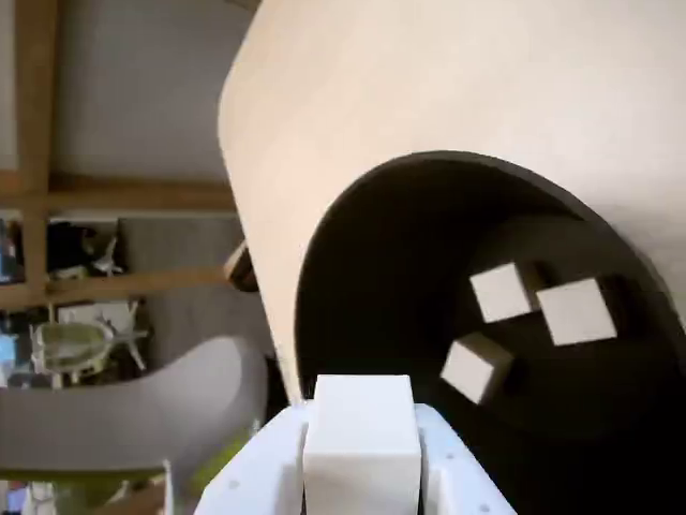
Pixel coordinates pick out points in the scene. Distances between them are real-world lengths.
distance from the spot at pixel column 561, row 295 to the spot at pixel column 632, row 24: 113 millimeters
the spot at pixel column 432, row 290 vs the spot at pixel column 612, row 211 nearer: the spot at pixel column 612, row 211
depth reading for the spot at pixel column 617, row 382: 214 millimeters
camera range to the spot at pixel column 561, row 295: 216 millimeters
dist the spot at pixel column 612, row 211 to the spot at pixel column 526, row 238: 45 millimeters
the spot at pixel column 632, row 24 depth (from camera): 196 millimeters
the spot at pixel column 457, row 289 distance from lens: 277 millimeters
